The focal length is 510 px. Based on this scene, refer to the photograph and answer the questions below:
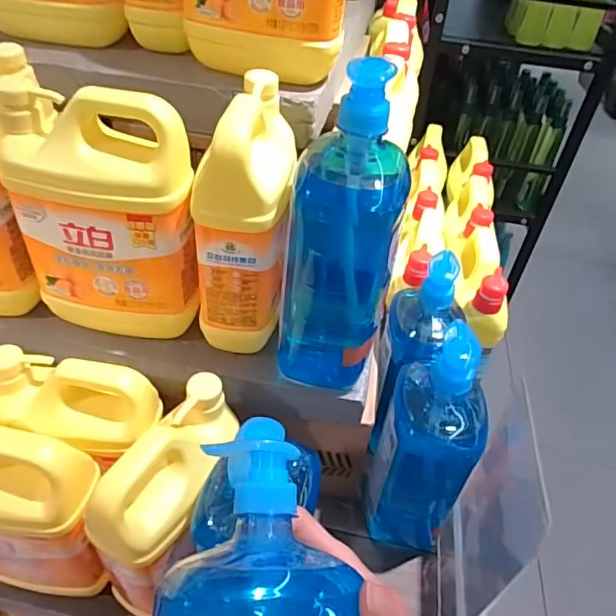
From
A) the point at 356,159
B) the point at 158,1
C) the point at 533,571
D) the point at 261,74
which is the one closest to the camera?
the point at 356,159

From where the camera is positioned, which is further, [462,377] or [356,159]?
[462,377]

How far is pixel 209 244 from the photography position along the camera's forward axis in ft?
1.310

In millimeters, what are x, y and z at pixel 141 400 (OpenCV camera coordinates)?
(-147, 82, 446)

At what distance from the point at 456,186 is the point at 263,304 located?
21.48 inches

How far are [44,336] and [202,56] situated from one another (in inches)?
12.36

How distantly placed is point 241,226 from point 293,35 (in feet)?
0.627

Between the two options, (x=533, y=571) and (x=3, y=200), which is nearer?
(x=3, y=200)

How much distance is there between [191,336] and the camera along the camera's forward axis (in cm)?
50.6

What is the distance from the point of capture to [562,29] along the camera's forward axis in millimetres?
834

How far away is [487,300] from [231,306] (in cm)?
30.1

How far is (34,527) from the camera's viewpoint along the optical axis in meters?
0.393

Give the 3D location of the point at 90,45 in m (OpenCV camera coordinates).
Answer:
(-0.223, -0.269, 0.519)

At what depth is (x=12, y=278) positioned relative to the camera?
0.474 metres

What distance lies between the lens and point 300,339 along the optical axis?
46.6 centimetres

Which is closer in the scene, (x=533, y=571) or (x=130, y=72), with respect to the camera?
(x=130, y=72)

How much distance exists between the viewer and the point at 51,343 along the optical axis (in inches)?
19.52

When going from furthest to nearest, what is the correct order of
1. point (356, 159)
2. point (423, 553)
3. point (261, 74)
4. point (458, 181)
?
point (458, 181)
point (423, 553)
point (261, 74)
point (356, 159)

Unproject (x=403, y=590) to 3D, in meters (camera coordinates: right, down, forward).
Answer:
(0.101, 0.298, 0.536)

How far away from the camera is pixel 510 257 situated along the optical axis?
112.3 centimetres

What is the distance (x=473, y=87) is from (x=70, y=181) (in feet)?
2.639

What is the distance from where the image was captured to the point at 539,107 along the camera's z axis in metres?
0.938

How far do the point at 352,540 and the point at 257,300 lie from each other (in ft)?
1.043
